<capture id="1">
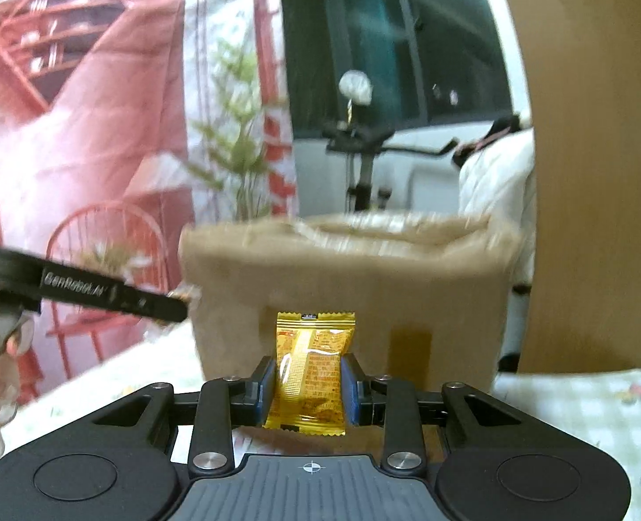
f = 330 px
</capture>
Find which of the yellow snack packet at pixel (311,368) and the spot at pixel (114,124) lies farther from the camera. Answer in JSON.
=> {"answer": "spot at pixel (114,124)"}
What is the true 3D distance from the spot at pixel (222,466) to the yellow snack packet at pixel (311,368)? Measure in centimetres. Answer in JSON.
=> {"answer_cm": 8.0}
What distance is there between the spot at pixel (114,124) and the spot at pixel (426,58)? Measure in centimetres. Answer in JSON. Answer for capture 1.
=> {"answer_cm": 145.7}
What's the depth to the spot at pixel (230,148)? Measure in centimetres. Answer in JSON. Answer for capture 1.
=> {"answer_cm": 109.8}
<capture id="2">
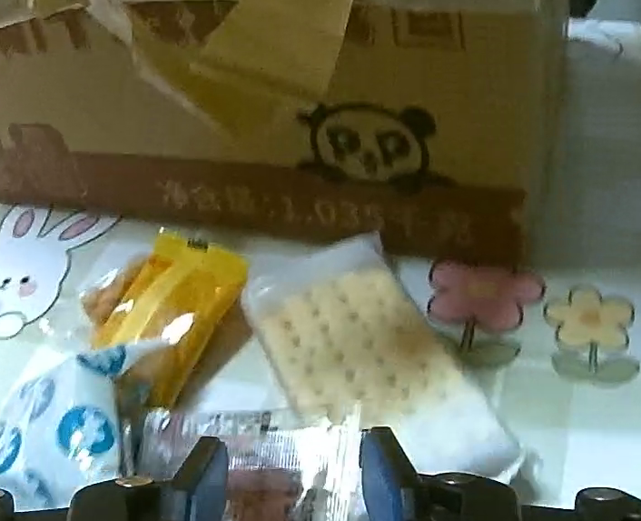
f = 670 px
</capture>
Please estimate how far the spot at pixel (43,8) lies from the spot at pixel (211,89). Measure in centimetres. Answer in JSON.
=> {"answer_cm": 12.8}
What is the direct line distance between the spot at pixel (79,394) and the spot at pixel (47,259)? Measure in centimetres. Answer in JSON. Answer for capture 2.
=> {"answer_cm": 13.9}
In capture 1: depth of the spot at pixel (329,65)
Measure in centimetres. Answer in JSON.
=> {"answer_cm": 179.4}
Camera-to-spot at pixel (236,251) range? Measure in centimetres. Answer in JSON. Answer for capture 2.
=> {"answer_cm": 29.0}
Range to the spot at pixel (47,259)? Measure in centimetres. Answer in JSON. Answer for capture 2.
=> {"answer_cm": 31.0}
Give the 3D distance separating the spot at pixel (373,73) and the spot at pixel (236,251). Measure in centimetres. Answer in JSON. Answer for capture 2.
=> {"answer_cm": 10.7}
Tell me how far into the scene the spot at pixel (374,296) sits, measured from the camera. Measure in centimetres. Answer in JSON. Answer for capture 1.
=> {"answer_cm": 23.0}
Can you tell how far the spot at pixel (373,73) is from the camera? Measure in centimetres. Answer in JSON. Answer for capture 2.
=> {"answer_cm": 21.7}
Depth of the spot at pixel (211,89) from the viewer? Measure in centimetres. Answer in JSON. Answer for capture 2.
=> {"answer_cm": 16.6}
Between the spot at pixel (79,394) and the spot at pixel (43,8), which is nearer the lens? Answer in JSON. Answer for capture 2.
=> {"answer": "spot at pixel (79,394)"}
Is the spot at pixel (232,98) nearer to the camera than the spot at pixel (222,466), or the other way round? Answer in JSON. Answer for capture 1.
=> {"answer": "spot at pixel (222,466)"}
